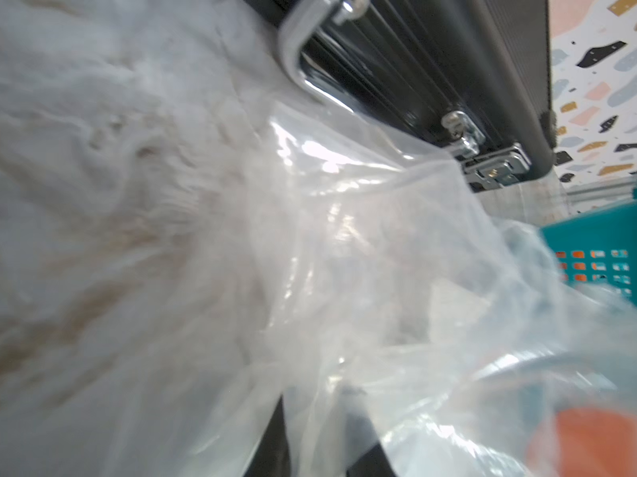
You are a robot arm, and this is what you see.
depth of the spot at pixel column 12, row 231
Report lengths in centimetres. approx. 6.5 centimetres
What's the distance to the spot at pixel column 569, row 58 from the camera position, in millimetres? approx. 348 millimetres
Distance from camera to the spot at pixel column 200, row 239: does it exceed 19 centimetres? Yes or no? no
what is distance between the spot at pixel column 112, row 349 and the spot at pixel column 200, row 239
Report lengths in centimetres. approx. 3.7 centimetres
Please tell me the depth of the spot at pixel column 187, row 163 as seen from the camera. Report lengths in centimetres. approx. 9.1 centimetres
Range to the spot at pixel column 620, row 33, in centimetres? approx. 31.5 centimetres
